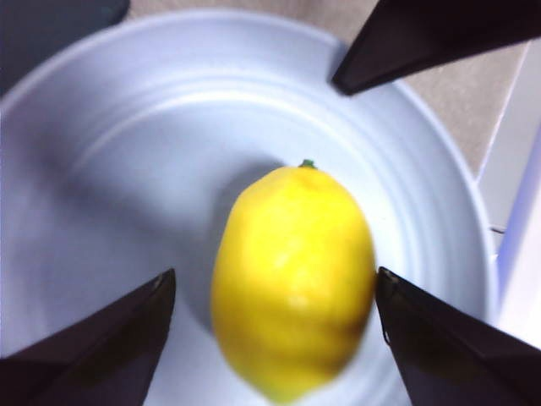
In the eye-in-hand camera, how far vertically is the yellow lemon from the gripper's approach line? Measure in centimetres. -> 1.0 cm up
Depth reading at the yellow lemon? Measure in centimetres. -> 11.6 cm
